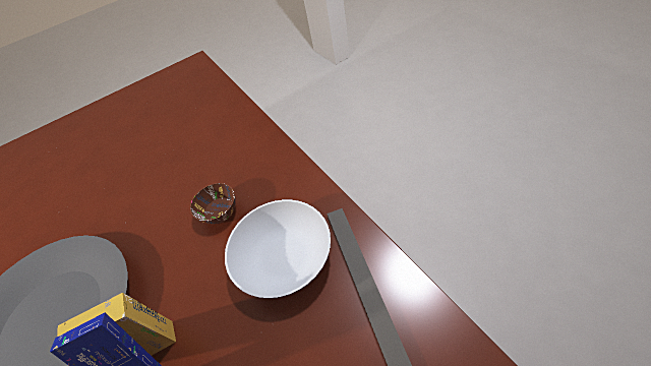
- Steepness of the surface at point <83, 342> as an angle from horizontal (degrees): 69
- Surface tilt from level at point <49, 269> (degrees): 19
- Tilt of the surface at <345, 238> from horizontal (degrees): 0
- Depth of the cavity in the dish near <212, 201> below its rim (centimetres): 2.8
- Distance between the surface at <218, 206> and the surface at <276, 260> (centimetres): 16.2
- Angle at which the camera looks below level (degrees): 51
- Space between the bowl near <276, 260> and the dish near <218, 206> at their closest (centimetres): 4.3
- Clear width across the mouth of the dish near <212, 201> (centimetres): 7.5
